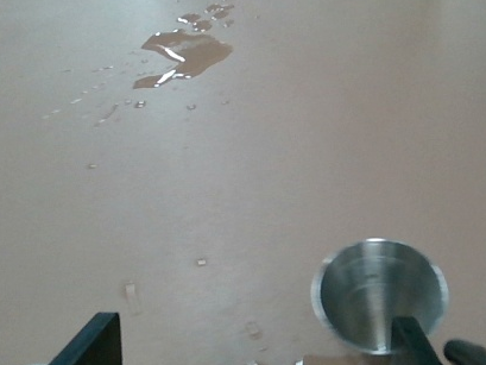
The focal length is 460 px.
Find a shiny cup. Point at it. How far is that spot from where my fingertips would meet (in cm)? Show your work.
Where the fingertips would meet: at (256, 339), depth ≈ 16.4 cm
Shiny cup: at (380, 295), depth ≈ 19.5 cm
Ahead = object depth − fingertip depth = 19.5 − 16.4 = 3.1 cm
Right of the fingertips ≈ 5.1 cm
Down from the fingertips ≈ -0.7 cm
Total distance = √(ahead² + right² + down²) = √(3.1² + 5.1² + (-0.7)²) = 6.0 cm
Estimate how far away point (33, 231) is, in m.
0.388
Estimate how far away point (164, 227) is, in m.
0.369
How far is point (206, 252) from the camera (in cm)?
34.4
